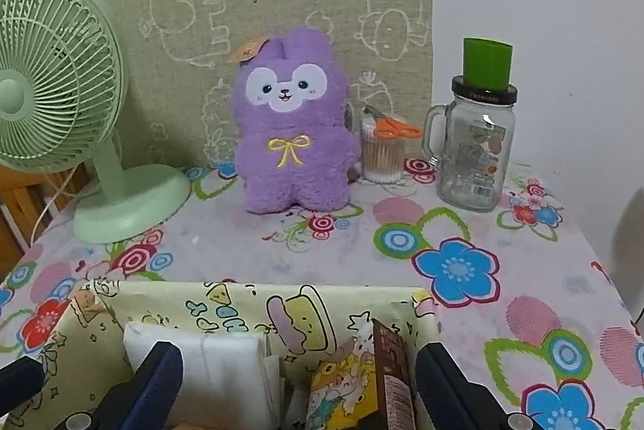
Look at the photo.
The purple plush toy at <295, 130> or the yellow cartoon-print fabric box at <242, 305>: which one is farther away from the camera?

The purple plush toy

Looking at this photo, what's the depth of the green lid at <487, 64>?

28.7 centimeters

Confirm or deny: the purple plush toy at <295, 130> is wider than 6 centimeters. Return a boolean.

True

Need to know the nearer one: the yellow-brown pack at <361, 427> or the white soft pack at <218, 379>.

The yellow-brown pack

Could you estimate how far the green desk fan at <41, 95> is from the camera?

24.7 centimeters

